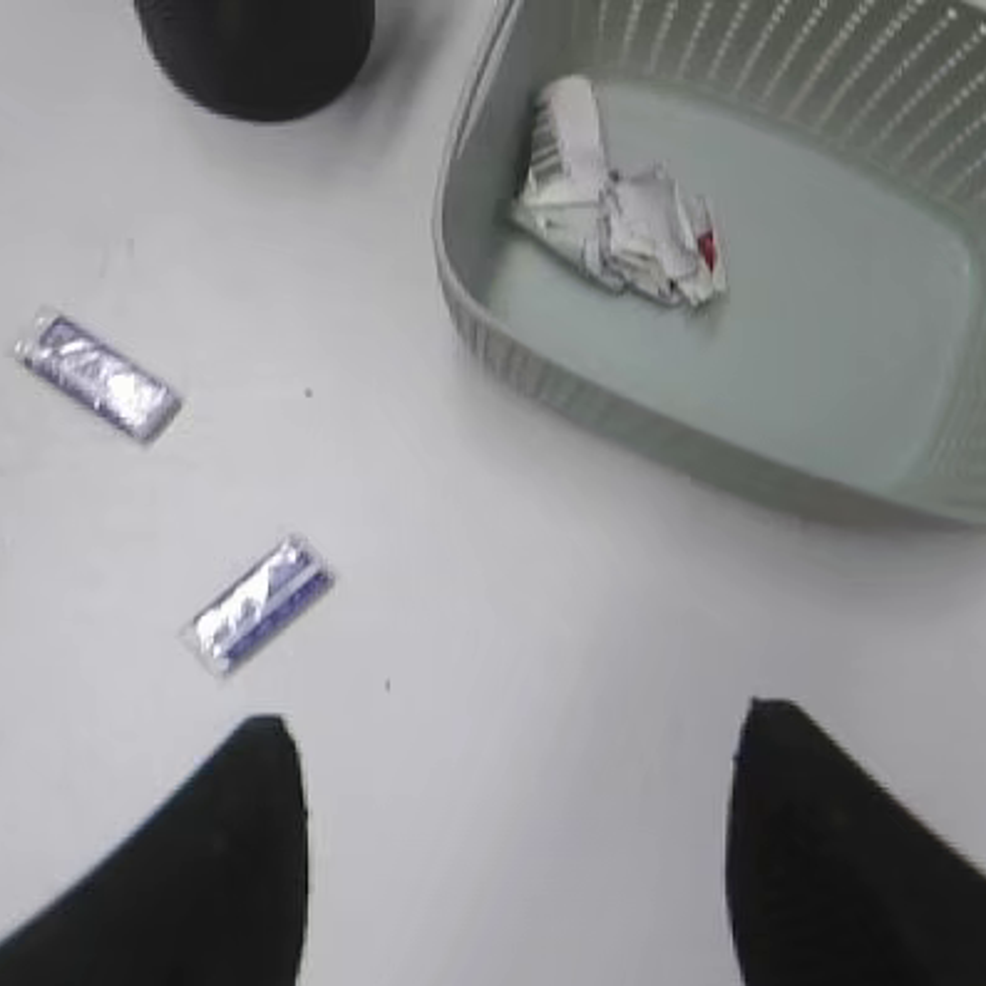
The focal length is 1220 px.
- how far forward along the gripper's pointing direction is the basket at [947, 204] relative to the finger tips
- 34.9 cm or so.
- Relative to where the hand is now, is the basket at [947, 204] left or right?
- right
